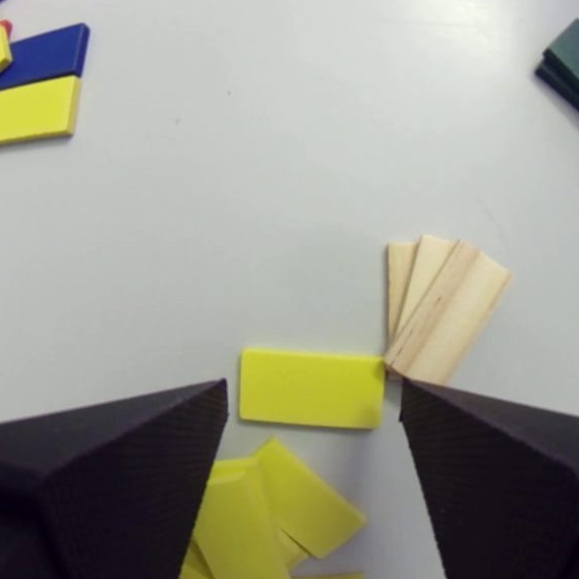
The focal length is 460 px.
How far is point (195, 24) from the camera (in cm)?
13.9
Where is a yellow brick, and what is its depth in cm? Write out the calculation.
Position in the image: (310, 389)
Edge pixels: (238, 384), (383, 393)
Span in the image = √((383 − 238)² + (393 − 384)²) = 145 px
Real span ≈ 4.2 cm
Depth = focal length × real span ÷ span in the image = 460 × 4.2 ÷ 145 = 13.3 cm
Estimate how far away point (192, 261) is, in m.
0.14
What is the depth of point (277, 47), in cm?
13.8
